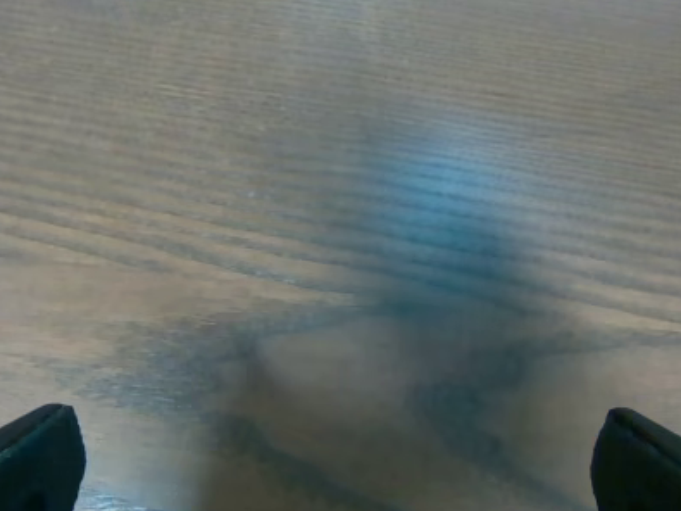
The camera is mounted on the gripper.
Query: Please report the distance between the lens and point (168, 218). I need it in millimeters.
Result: 206 millimeters.
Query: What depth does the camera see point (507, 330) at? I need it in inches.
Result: 7.8 inches.
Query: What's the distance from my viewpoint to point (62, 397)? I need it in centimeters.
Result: 17.9 centimeters.
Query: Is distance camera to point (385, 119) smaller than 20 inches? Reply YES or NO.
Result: YES.
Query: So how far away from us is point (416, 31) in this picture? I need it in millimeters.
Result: 251 millimeters.
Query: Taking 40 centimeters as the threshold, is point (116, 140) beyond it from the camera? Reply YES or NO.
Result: NO.
